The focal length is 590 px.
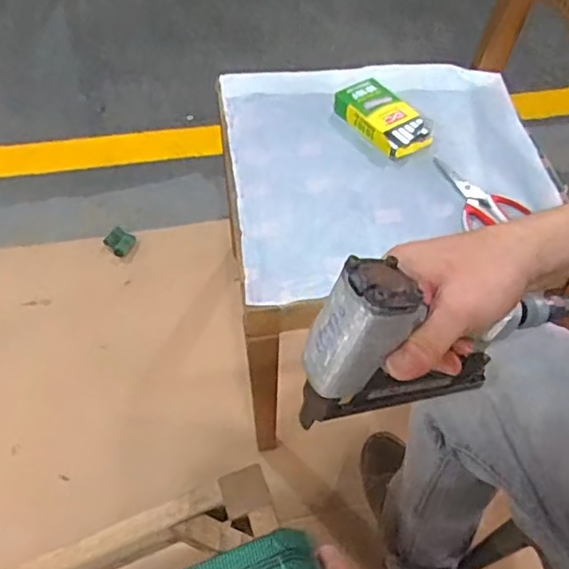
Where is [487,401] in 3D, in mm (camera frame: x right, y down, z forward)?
(185, 106, 529)

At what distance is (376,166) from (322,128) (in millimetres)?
107

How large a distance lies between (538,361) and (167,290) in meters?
0.813

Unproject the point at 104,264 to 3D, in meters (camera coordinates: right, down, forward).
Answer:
(-0.367, -0.043, 1.262)

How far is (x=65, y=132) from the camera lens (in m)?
1.596

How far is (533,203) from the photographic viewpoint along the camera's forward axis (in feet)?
2.542

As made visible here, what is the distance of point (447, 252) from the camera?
379 millimetres

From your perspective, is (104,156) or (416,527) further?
(104,156)

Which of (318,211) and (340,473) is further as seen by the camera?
(340,473)

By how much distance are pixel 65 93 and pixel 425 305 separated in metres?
1.509

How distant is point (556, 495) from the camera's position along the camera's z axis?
1.558ft

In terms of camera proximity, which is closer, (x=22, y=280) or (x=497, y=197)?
(x=497, y=197)

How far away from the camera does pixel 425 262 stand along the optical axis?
38.2cm

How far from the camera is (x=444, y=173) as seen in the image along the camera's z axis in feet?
2.650

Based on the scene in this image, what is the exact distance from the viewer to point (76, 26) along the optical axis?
1772 millimetres

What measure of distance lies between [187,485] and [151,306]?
1.142ft

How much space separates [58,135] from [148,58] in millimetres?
351

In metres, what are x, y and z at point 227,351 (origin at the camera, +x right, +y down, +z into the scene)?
(-0.103, 0.124, 1.129)

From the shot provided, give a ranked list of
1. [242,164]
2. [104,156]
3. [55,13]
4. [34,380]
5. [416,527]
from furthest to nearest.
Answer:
[55,13]
[104,156]
[34,380]
[242,164]
[416,527]

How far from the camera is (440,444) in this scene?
60.4 cm

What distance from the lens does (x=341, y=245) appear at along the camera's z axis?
747mm

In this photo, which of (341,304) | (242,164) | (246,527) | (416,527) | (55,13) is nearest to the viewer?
(341,304)

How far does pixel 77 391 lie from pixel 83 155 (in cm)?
63.6
